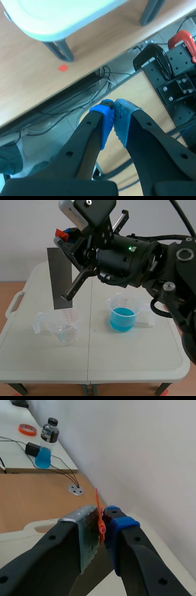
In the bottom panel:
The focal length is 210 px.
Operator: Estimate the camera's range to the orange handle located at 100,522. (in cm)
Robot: The camera is 12.1 centimetres from the orange handle located at 100,522.
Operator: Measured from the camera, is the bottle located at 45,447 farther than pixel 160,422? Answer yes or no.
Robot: Yes.
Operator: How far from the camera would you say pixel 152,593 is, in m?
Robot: Depth: 0.058 metres.
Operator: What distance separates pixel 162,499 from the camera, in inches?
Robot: Approximately 29.3 inches.
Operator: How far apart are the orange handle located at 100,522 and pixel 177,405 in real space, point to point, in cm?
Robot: About 66.7 centimetres apart.
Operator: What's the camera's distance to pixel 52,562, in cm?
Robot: Estimated at 8.1 centimetres.
